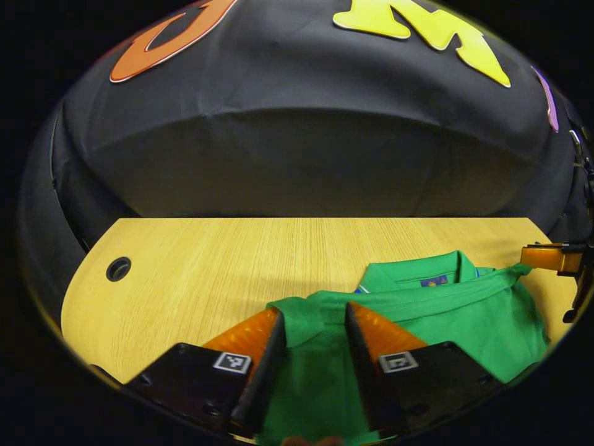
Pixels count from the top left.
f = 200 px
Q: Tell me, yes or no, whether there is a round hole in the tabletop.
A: Yes, on the left side.
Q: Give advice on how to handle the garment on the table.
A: Pinch the fabric gently by an edge and move slowly so it doesn't bunch up or snag.
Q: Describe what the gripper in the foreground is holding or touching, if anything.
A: The gripper's fingers appear to be touching or holding the fabric of a green shirt.
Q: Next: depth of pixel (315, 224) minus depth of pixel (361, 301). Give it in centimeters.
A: approximately 10.3 cm
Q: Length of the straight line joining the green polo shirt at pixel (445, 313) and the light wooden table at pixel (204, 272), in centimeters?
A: approximately 23.9 cm
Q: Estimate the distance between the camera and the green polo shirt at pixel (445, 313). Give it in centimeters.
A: approximately 12.6 cm
